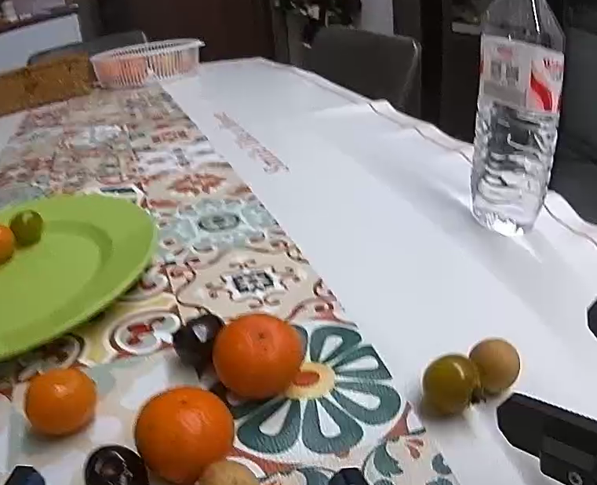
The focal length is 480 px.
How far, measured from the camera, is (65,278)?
299 millimetres

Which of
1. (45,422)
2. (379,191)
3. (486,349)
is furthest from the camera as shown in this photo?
(379,191)

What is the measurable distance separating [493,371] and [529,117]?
0.671 feet

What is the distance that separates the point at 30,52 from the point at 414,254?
192.7cm

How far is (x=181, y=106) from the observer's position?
0.76m

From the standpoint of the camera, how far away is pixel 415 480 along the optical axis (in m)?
0.18

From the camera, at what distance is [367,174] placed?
47.0cm

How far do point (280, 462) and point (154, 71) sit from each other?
1.00 meters

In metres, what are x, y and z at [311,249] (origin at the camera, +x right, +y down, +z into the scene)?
(0.009, 0.005, 0.337)

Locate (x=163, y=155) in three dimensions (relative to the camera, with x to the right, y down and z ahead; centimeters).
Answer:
(-14.8, -10.2, 53.0)

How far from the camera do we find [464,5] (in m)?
2.11

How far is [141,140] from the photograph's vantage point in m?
0.59

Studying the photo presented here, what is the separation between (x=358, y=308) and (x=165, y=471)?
0.15 meters

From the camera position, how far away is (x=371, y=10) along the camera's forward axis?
2.03 m

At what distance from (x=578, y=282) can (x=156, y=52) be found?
0.93 m

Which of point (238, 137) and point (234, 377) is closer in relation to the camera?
point (234, 377)

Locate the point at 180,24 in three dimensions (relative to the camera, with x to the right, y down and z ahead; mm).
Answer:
(-531, -1148, 2272)

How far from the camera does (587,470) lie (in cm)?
10.1

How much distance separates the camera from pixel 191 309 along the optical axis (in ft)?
0.90

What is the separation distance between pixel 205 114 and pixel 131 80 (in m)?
0.41

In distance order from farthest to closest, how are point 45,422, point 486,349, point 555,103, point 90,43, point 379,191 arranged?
point 90,43
point 379,191
point 555,103
point 486,349
point 45,422

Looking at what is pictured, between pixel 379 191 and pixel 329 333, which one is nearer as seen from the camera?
pixel 329 333

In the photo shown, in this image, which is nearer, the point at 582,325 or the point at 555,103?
the point at 582,325
